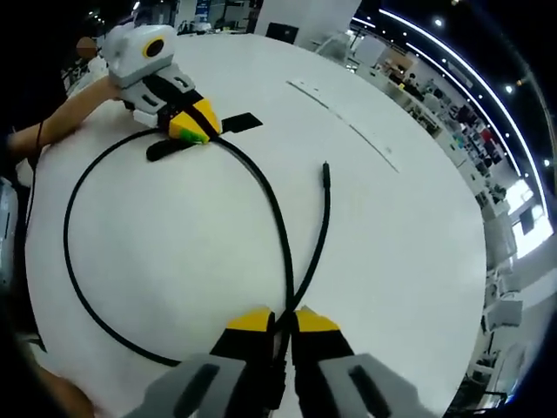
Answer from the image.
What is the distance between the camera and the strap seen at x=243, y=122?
8.3 inches

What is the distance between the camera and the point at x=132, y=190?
5.2 inches

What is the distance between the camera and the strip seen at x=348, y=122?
11.3 inches

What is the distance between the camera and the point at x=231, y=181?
6.5 inches

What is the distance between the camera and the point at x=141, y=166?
5.8 inches

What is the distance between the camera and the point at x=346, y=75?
21.4 inches

